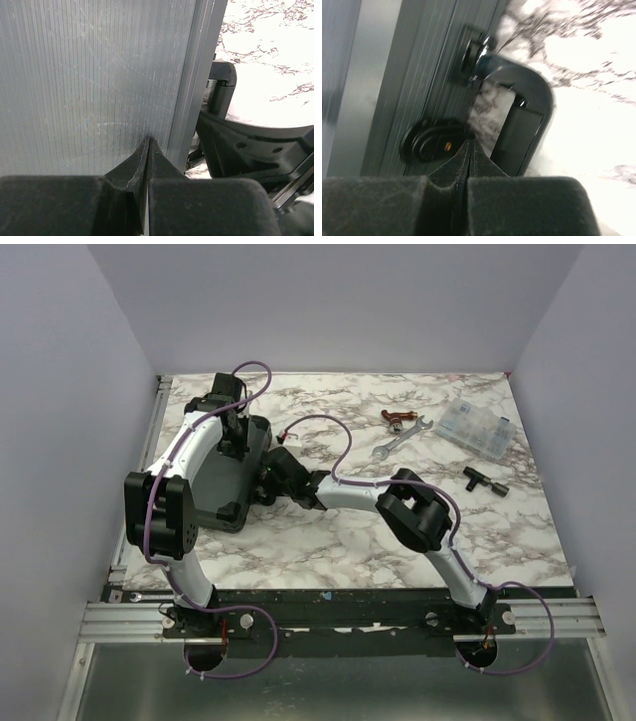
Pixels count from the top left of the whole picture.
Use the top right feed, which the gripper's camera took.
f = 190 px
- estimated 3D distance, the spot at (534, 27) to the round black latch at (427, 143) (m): 0.111
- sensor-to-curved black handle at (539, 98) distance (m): 0.120
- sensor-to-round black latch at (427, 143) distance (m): 0.118
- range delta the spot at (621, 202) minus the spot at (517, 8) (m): -0.031
